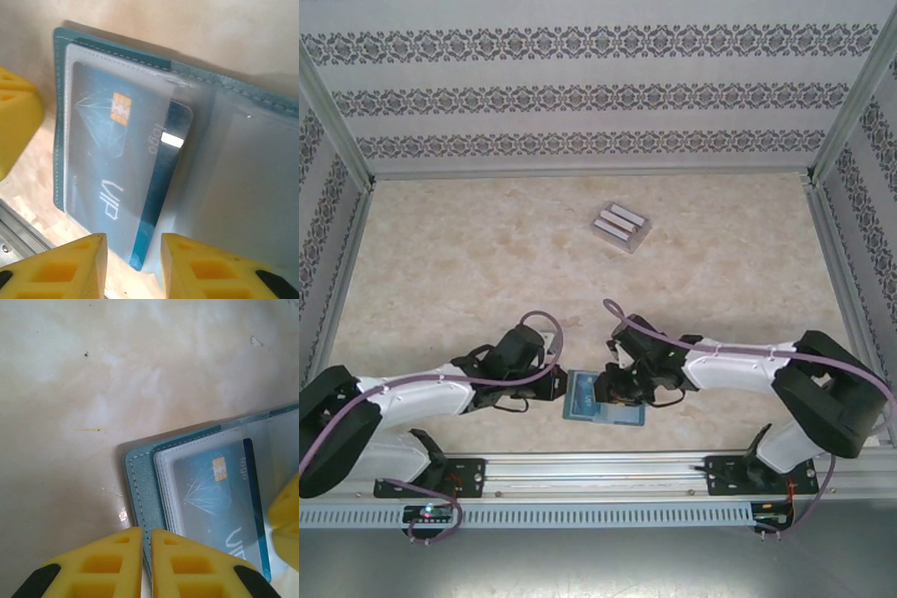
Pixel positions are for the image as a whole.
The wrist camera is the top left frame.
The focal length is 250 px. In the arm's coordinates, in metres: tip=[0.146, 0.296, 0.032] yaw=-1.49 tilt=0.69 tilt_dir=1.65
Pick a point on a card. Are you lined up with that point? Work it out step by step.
Card: at (108, 162)
Going straight down, the gripper lands at: (154, 225)
Error right in the image ≈ -0.024 m
Error up in the image ≈ 0.023 m
Image right, in the arm's axes = (cos(yaw), sin(yaw)) = (cos(-1.49), sin(-1.49)) = (0.081, -0.997)
Image up, in the arm's axes = (-sin(yaw), cos(yaw)) = (0.997, 0.081)
Move = error right · image right + error up · image up = -0.024 · (0.081, -0.997) + 0.023 · (0.997, 0.081) = (0.021, 0.026) m
New position = tip + move = (0.146, 0.296) + (0.021, 0.026) = (0.167, 0.322) m
Distance to move = √(0.021² + 0.026²) = 0.033 m
Lined up (within 0.02 m)? 0.033 ≥ 0.02, so no
